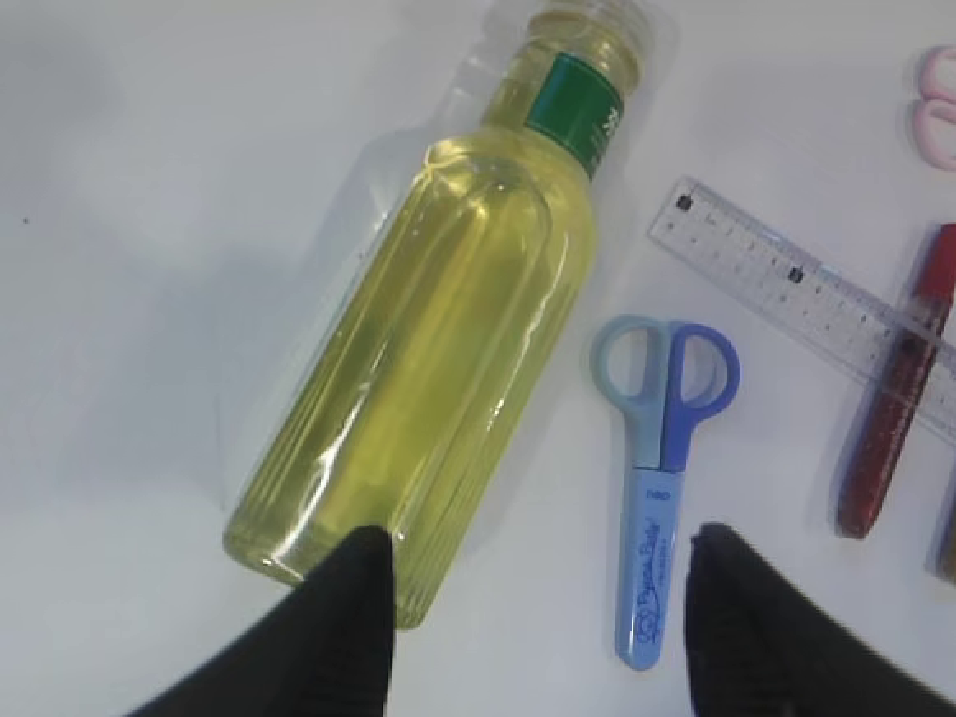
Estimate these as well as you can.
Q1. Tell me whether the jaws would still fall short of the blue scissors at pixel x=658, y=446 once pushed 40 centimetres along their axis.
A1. No

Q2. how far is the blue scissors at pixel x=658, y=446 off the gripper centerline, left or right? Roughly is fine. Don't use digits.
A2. Four centimetres to the right

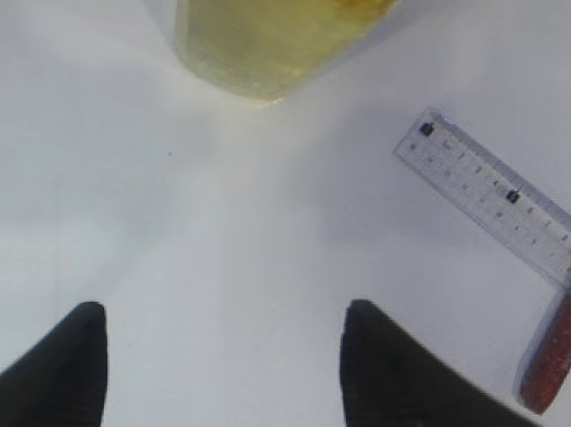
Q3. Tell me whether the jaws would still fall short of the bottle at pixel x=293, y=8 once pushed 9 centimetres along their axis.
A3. No

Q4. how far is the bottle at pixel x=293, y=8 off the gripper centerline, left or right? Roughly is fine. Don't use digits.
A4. Two centimetres to the right

